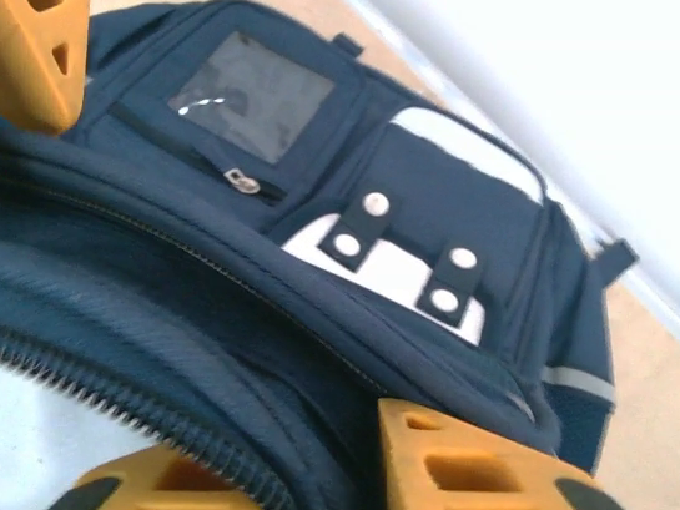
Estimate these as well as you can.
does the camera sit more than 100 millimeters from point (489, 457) No.
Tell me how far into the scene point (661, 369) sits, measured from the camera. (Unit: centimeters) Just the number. 41.3
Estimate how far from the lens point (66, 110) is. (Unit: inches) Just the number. 3.6
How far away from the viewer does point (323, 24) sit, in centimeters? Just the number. 44.3
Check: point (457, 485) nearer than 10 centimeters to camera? Yes.
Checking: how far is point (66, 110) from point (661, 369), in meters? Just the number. 0.475
